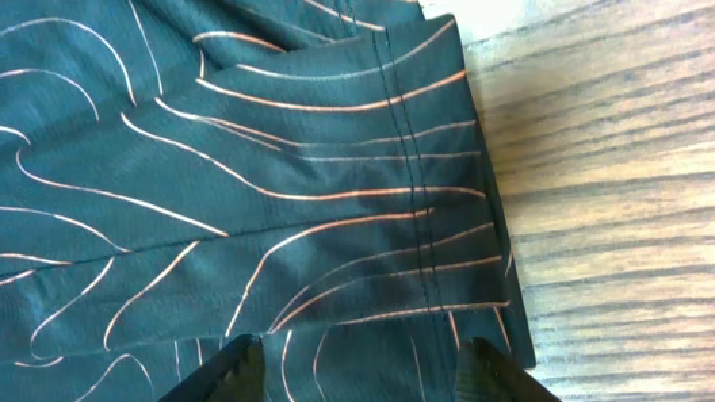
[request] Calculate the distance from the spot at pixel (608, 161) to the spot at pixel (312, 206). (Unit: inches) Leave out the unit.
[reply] 3.2
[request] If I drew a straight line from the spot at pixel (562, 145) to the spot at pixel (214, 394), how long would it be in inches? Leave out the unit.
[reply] 4.0
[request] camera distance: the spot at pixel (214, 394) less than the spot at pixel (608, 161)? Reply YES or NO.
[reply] YES
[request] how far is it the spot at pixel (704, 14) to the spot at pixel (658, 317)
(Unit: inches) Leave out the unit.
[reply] 3.2
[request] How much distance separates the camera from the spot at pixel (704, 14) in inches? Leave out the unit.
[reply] 4.0
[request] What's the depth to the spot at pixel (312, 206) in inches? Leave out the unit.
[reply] 5.1
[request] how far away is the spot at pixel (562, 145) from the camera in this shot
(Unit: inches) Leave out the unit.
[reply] 4.5
